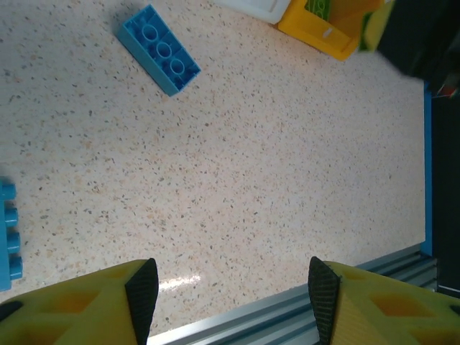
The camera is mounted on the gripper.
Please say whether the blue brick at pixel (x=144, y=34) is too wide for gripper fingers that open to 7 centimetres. no
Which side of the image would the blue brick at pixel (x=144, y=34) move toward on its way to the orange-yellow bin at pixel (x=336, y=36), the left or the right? right
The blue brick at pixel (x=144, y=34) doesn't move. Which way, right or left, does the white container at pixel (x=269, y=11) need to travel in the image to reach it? left
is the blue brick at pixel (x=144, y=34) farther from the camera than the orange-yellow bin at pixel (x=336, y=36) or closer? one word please closer
